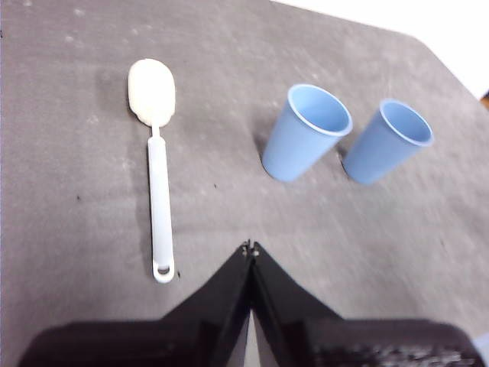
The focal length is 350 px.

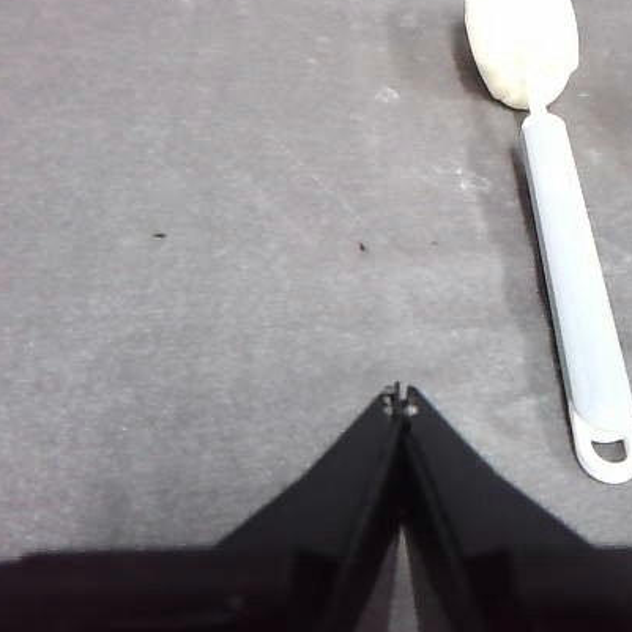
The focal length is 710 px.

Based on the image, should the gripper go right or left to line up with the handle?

right

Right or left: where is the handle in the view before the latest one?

left

